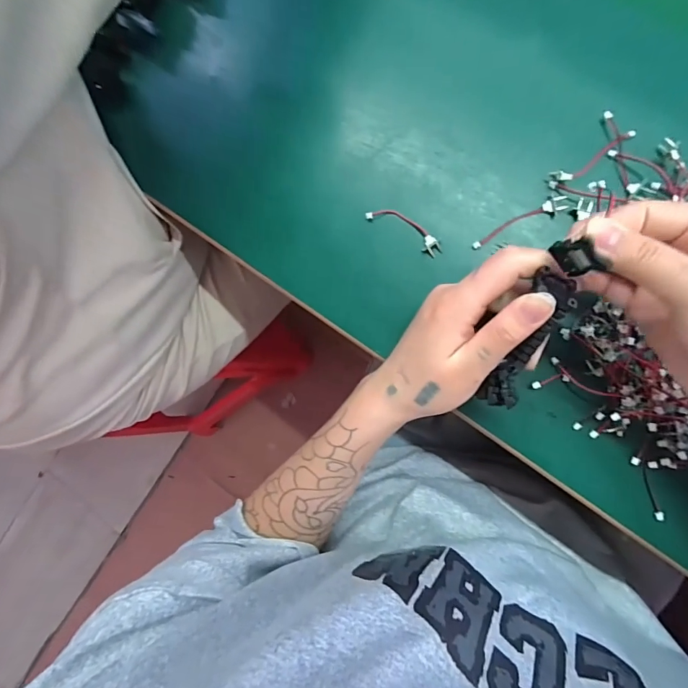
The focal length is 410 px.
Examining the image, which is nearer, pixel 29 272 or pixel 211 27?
pixel 29 272

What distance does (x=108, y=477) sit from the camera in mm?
1236

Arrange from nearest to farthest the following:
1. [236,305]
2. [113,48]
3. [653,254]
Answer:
1. [653,254]
2. [113,48]
3. [236,305]

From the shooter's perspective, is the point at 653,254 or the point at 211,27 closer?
the point at 653,254

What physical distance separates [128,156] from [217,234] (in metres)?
0.106

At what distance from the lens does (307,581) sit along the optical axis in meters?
0.283

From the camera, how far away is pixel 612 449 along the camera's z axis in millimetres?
284

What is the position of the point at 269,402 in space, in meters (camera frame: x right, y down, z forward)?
(-0.211, 0.166, 1.157)

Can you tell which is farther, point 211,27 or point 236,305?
point 236,305

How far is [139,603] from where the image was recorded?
206 mm

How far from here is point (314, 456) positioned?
0.307m

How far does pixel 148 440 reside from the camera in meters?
1.239

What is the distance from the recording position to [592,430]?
0.285 m

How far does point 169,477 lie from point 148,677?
1145mm

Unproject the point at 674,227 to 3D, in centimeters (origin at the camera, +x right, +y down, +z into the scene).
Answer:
(16.4, -5.8, 20.3)

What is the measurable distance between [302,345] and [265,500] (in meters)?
0.744

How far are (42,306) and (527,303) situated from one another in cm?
36.0

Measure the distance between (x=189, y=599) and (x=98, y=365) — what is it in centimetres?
27.9

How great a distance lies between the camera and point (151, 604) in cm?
20.7

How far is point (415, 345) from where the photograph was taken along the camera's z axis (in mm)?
252

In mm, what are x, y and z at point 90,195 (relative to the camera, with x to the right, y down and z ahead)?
(-200, -117, 323)

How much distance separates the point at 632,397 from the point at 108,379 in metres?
0.470

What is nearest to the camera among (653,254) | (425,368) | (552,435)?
(653,254)
